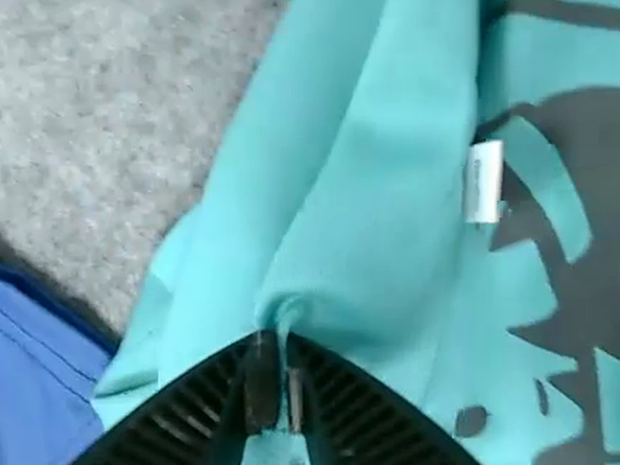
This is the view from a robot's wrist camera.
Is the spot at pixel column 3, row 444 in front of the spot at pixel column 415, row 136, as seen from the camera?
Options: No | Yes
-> No
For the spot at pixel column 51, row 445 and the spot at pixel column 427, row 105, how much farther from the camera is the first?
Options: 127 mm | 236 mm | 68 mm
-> 68 mm
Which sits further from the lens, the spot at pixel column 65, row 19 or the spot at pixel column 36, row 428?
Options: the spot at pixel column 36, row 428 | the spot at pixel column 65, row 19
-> the spot at pixel column 36, row 428
